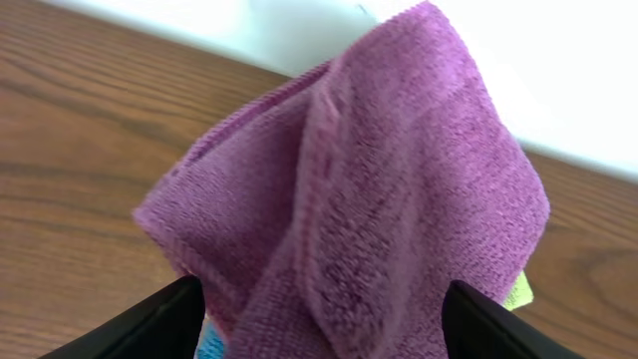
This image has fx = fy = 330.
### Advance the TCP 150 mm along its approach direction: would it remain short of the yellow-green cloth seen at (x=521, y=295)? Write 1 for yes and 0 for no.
0

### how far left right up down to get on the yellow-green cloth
113 mm right, 66 mm down

